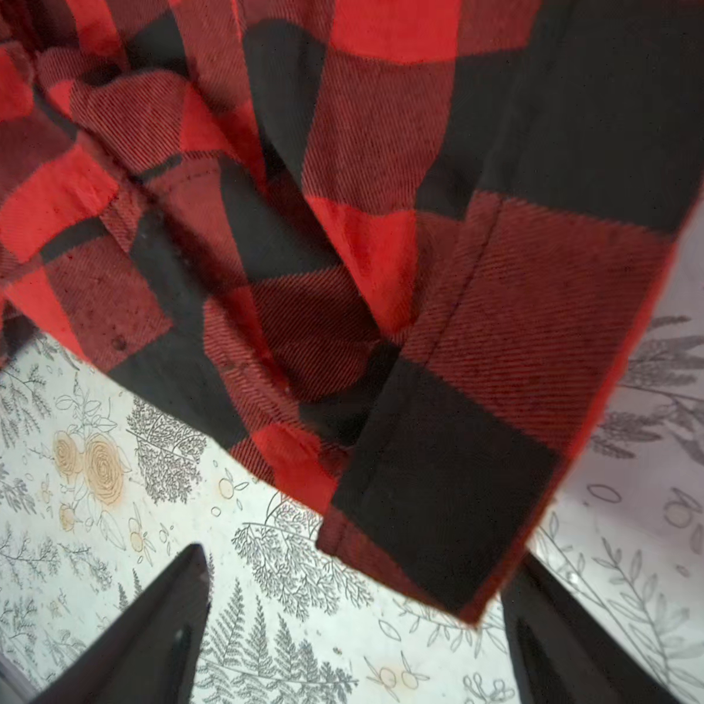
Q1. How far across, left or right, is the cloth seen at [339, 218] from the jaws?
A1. left 0.3 centimetres

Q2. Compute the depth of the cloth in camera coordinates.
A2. 11.3 centimetres

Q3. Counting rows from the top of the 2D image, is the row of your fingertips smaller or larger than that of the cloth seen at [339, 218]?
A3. larger

